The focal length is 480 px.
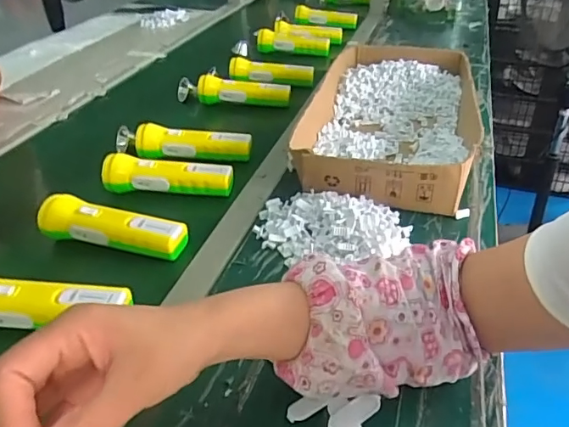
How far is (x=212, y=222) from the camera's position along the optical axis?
68.0cm

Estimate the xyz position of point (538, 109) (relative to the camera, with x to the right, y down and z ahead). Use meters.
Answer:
(0.942, -0.383, 1.677)

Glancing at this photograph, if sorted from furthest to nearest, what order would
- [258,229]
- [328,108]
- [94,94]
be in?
[94,94] → [328,108] → [258,229]

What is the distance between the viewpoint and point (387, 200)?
2.017 ft

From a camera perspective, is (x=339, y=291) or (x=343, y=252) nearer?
(x=339, y=291)

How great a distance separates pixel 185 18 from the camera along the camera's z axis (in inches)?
53.85

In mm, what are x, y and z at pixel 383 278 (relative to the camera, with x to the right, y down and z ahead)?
(80, 50, 376)

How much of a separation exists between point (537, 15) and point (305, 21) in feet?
2.753

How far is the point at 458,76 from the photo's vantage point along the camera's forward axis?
2.773ft

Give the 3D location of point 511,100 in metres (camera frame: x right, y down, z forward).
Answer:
(0.854, -0.424, 1.713)

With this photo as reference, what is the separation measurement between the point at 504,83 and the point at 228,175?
4.669ft

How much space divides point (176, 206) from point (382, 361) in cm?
41.6

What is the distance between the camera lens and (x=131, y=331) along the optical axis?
0.925 ft

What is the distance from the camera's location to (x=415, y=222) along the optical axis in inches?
23.48

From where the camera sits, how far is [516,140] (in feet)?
5.790

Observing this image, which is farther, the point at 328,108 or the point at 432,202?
the point at 328,108

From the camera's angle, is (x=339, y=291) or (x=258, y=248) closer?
(x=339, y=291)

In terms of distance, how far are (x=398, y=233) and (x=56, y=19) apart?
1.604 meters

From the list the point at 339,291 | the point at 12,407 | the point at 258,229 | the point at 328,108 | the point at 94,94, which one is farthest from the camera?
the point at 94,94

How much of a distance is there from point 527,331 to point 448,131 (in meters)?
0.441

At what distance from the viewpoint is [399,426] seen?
391mm

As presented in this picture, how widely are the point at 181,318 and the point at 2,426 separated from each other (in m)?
0.098

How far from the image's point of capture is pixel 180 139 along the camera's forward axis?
74.3 centimetres
